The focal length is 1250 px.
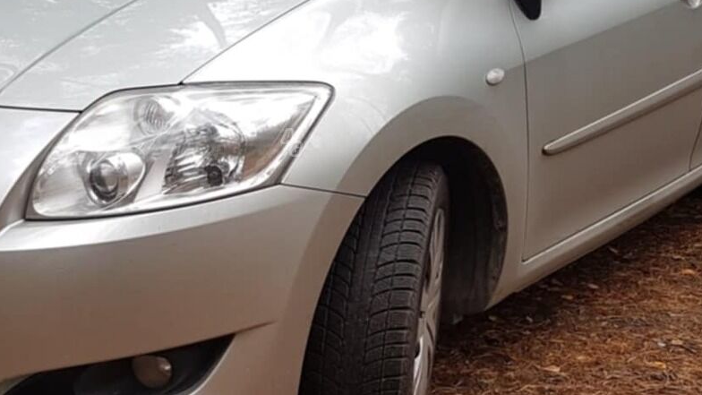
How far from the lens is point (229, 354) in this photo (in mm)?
2470

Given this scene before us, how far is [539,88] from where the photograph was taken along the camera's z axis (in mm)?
3185

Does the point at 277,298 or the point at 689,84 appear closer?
the point at 277,298

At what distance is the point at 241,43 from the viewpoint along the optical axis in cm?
255

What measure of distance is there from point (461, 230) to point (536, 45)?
0.51 m

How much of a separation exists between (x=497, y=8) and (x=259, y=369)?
1.13 meters

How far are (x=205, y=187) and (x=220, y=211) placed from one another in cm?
6

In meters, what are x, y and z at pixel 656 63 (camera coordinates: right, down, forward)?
(0.90, -0.40, 3.74)

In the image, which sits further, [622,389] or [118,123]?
[622,389]

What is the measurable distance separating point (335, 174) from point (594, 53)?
3.86 ft

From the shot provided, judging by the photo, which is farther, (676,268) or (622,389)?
(676,268)

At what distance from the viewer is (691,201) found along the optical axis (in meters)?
5.27

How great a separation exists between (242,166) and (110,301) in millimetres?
361

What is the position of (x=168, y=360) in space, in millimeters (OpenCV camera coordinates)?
(-361, 321, 2481)

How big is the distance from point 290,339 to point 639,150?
5.35 ft

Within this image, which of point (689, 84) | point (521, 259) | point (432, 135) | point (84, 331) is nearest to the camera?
point (84, 331)

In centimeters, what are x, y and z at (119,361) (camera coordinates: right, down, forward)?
(-45, 32, 246)

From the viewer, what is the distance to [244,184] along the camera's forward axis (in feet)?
7.91

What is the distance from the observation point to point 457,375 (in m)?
3.48

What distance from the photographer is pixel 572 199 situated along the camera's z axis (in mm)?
3472

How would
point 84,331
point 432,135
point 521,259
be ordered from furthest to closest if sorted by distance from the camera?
point 521,259
point 432,135
point 84,331

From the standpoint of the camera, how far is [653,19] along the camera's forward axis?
3704 mm

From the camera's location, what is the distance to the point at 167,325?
2.38 metres
